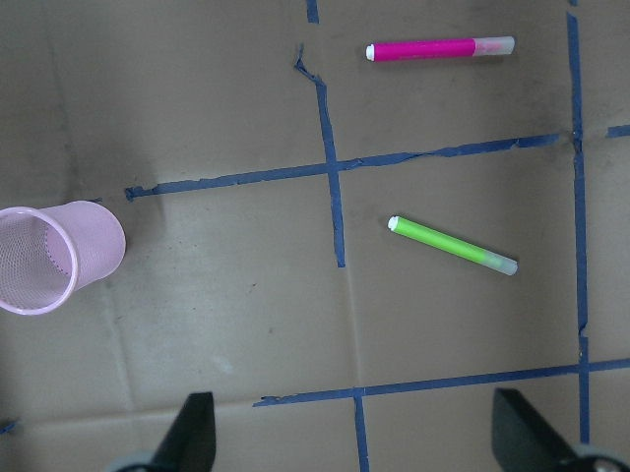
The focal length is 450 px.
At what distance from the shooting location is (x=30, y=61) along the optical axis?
17.21 inches

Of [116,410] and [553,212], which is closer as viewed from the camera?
[553,212]

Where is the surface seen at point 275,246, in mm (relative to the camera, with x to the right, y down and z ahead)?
(-46, 13, 463)

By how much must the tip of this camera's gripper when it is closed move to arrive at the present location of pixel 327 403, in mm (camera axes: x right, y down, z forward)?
(-4, 124, 331)

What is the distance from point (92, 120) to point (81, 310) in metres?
0.197

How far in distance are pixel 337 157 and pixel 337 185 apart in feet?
0.089

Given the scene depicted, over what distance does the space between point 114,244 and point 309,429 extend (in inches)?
11.09

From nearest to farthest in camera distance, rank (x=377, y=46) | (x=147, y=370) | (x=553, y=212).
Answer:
(x=377, y=46) → (x=553, y=212) → (x=147, y=370)

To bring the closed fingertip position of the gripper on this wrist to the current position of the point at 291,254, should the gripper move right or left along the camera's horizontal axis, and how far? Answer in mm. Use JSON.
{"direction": "left", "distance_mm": 40}

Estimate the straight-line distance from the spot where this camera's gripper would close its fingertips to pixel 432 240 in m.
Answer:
0.309

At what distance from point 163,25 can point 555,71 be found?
373 mm

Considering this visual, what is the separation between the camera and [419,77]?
0.433m

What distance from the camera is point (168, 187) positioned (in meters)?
0.455

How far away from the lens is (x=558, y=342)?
0.473 meters

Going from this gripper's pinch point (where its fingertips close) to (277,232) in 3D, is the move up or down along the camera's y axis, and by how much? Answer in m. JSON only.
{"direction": "up", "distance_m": 0.061}

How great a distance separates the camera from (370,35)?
1.405 feet

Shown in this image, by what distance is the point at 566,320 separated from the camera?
1.537 ft

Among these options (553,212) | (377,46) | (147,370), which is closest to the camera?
(377,46)

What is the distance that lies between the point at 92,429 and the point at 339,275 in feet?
1.064

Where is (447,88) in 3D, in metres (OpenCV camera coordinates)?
(0.121, -0.139, 0.434)

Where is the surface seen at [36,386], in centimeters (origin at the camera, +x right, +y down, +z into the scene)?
(-31.0, 16.8, 49.4)

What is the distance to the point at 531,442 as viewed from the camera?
0.391 ft

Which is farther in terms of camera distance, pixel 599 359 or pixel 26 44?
pixel 599 359

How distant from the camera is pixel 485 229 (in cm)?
45.5

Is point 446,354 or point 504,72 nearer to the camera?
point 504,72

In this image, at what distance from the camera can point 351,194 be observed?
0.453 meters

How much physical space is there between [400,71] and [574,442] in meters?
0.436
